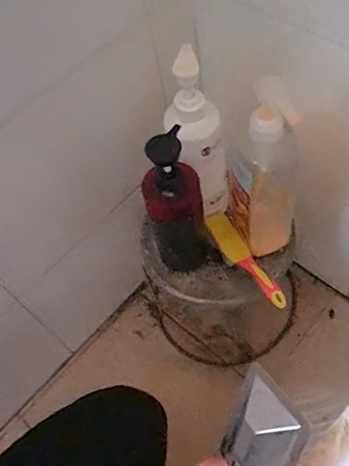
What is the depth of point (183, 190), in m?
0.555
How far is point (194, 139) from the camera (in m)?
0.561
